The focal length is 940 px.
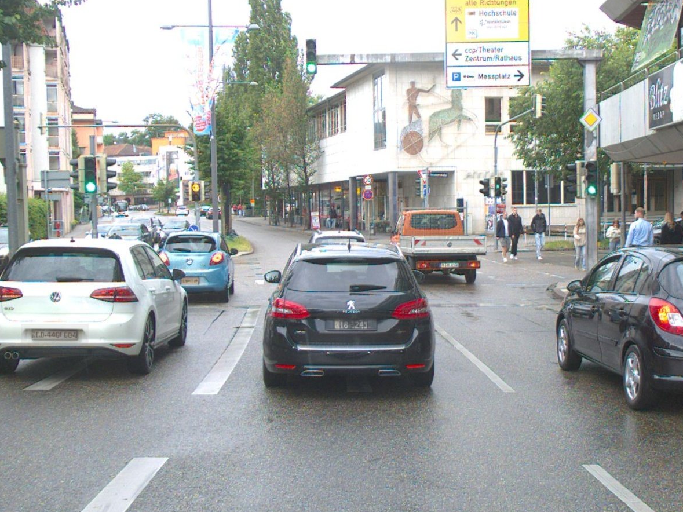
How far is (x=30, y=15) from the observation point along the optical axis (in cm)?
1324

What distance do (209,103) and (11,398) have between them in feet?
118

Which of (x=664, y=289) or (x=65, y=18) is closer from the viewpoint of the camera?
(x=664, y=289)

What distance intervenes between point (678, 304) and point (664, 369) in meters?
0.57

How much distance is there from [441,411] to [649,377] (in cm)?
189

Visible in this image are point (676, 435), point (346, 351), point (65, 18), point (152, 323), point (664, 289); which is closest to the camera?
point (676, 435)

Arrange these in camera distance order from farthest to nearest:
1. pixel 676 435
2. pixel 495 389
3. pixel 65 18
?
pixel 65 18 > pixel 495 389 > pixel 676 435

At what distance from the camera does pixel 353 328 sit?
884cm

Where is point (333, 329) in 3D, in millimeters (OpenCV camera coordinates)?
(-76, 659, 8869)

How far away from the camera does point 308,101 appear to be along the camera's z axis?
7871 centimetres

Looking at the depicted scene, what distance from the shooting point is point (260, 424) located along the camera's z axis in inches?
309

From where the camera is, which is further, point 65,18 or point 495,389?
point 65,18

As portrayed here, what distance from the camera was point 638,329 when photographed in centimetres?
807

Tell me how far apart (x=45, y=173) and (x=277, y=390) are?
6223 cm

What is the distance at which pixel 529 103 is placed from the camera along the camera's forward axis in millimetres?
40576

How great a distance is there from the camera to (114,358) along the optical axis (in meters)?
10.4

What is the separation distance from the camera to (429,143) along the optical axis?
55152 mm

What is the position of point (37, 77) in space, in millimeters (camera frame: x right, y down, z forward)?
(-25344, -14264, 79276)

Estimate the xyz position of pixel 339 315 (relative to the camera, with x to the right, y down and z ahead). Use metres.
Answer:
(-0.02, 0.54, 8.87)

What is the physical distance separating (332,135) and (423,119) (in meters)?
22.2

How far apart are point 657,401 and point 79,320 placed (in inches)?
230

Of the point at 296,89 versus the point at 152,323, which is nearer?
the point at 152,323

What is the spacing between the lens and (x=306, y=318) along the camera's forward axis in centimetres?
891
